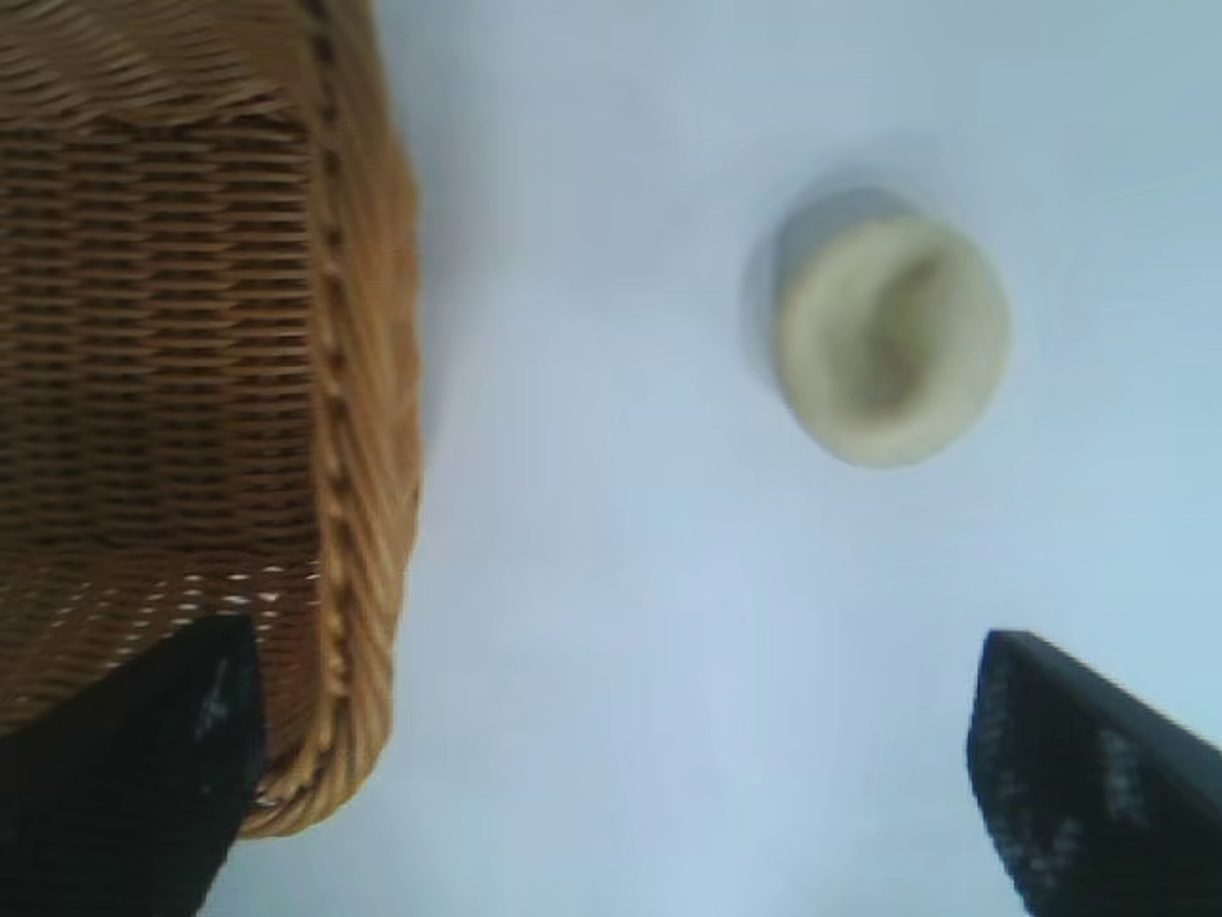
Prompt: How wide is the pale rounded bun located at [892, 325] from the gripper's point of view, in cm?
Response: Best guess: 5.9 cm.

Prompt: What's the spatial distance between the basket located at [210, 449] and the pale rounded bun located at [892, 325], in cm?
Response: The distance is about 18.8 cm.

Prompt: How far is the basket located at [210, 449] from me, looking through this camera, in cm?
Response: Looks like 27.3 cm.

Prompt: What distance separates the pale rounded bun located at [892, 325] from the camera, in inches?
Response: 9.2 in from the camera.

